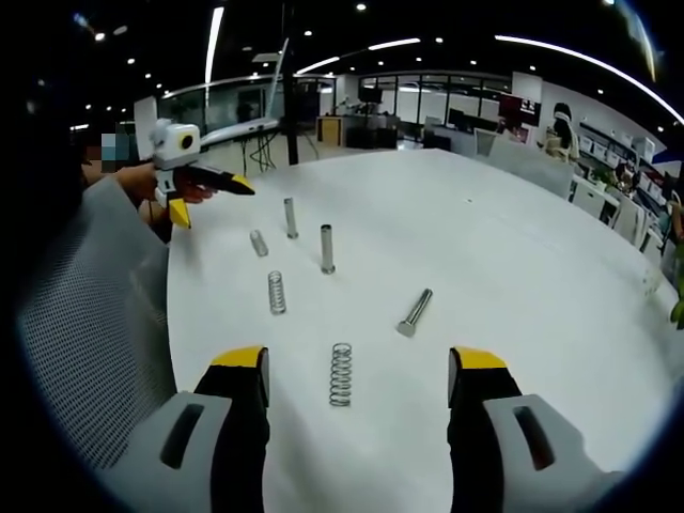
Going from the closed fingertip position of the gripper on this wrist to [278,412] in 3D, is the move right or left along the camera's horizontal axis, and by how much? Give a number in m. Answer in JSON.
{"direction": "left", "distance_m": 0.059}

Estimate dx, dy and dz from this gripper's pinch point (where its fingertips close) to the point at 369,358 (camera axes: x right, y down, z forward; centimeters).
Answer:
(1.1, 2.7, 5.0)

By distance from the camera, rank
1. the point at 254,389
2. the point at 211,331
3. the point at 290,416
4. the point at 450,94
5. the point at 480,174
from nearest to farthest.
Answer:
the point at 254,389, the point at 290,416, the point at 211,331, the point at 480,174, the point at 450,94

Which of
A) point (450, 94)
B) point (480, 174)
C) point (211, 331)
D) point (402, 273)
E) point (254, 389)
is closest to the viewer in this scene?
point (254, 389)

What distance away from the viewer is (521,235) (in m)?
0.355

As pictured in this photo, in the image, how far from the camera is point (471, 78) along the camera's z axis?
317.1cm

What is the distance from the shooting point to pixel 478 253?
30.1cm

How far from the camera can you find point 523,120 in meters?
2.511

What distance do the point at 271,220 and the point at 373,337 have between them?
0.277 metres

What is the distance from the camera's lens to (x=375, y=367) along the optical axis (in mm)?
169

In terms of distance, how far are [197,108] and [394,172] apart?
5500 millimetres

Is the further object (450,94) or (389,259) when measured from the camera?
(450,94)

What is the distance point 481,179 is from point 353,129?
16.463ft

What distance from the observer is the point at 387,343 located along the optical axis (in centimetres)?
18.8

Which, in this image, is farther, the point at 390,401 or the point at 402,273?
the point at 402,273

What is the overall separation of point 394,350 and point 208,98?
5.825 m

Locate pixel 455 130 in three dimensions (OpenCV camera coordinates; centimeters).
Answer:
(190.8, -224.3, 340.4)

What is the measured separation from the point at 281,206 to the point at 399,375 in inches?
14.54

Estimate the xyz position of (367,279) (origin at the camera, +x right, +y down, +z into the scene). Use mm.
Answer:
(18, 30, 257)

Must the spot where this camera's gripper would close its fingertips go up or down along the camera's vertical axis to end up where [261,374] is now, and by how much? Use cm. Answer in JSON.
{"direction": "up", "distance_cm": 1.7}

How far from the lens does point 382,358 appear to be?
0.176 metres

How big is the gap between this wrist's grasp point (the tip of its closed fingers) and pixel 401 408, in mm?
65

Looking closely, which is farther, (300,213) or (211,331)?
(300,213)

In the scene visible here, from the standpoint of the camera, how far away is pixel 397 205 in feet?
1.409

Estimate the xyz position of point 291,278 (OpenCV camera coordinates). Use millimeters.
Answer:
(-71, 29, 258)

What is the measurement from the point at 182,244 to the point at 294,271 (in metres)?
0.239

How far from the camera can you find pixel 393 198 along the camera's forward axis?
46.0 centimetres
